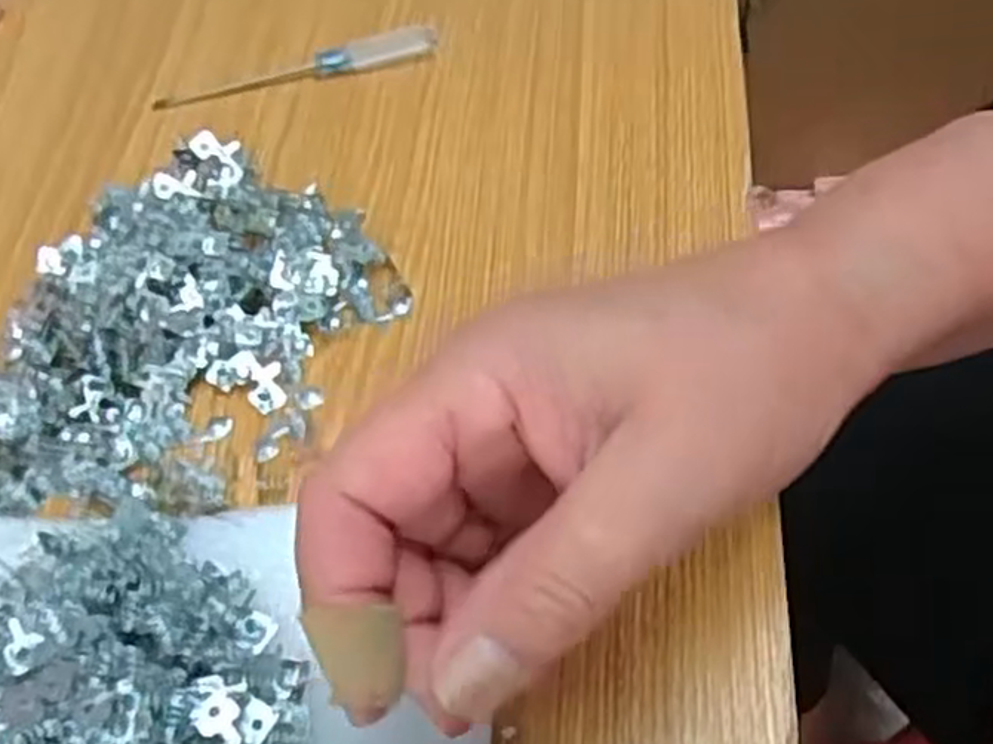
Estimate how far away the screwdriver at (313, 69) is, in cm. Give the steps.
Opposite edges: (153, 110), (437, 37)
Actual span across the line of sight ≈ 11.9 cm
Span in pixels = sqrt((437 - 153)^2 + (110 - 37)^2) = 293 px
Focal length ≈ 1040 px
Distance from the camera = focal length * actual span / span in pixels = 1040 * 11.9 / 293 = 42.2 cm
